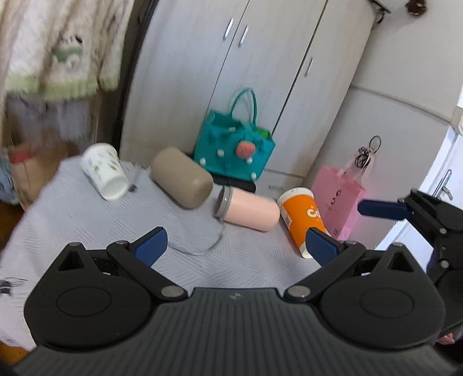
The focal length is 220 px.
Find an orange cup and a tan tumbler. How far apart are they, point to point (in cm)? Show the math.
Orange cup: at (301, 221), depth ≈ 39.5 cm
Tan tumbler: at (182, 178), depth ≈ 35.6 cm
Offset across the image ≈ 23.1 cm
Depth offset = 39.5 − 35.6 = 3.9 cm
Total distance = √(offset across the image² + depth offset²) = √(23.1² + 3.9²) = 23.4 cm
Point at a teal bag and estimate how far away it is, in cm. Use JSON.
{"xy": [234, 153], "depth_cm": 84.1}
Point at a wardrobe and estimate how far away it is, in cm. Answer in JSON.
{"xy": [220, 72], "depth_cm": 83.9}
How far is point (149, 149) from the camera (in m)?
0.940
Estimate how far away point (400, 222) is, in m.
0.663
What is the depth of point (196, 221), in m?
0.362
